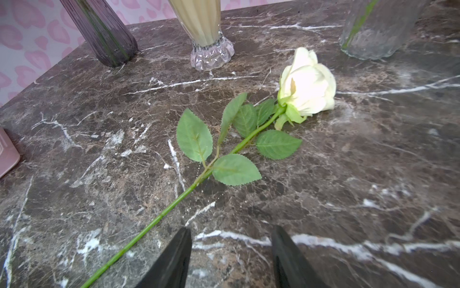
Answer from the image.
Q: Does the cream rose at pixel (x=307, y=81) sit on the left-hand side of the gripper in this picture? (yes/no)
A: no
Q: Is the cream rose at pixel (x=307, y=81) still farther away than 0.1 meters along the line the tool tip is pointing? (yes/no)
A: yes
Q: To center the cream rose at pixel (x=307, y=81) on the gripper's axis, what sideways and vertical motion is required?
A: right 0.088 meters; up 0.066 meters
